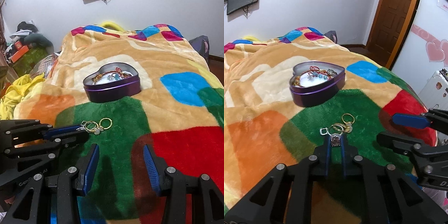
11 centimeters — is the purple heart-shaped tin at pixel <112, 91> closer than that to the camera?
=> no
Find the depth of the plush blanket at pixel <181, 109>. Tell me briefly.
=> About 14.9 centimeters.
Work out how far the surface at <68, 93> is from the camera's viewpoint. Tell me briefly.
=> It's roughly 24.7 centimeters from the lens.
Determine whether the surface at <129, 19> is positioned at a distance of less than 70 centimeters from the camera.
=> no
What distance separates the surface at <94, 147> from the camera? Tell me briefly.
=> Around 10.7 centimeters.
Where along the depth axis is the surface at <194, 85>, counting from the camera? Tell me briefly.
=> Depth: 18.1 centimeters.
